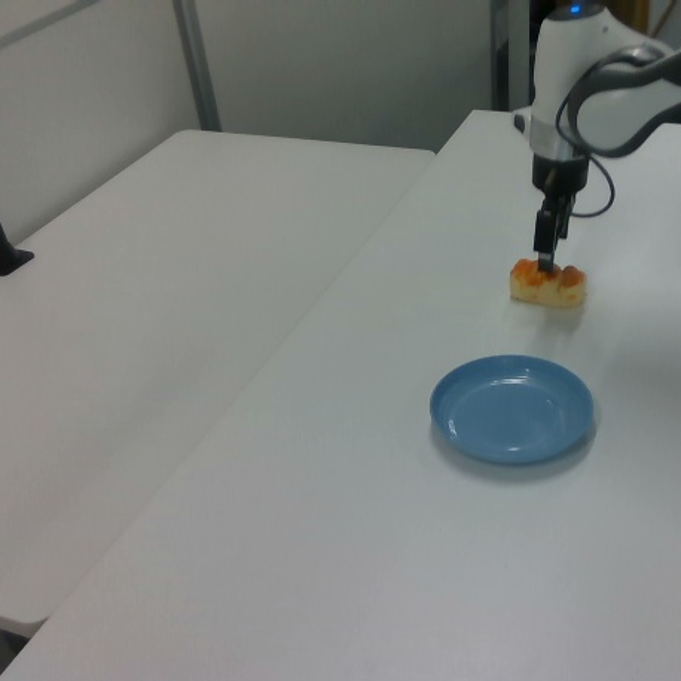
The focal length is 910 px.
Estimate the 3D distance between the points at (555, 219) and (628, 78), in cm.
24.2
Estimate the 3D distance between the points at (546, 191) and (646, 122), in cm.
22.4
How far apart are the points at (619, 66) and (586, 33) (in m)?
0.075
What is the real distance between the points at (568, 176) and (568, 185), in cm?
1.3
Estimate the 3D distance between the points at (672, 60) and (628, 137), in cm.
9.4
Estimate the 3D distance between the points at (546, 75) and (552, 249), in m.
0.228
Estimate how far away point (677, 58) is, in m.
0.953
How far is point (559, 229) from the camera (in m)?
1.227
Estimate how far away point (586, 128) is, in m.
1.021
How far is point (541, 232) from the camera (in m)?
1.203
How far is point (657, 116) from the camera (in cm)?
99.0
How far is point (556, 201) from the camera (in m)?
1.205
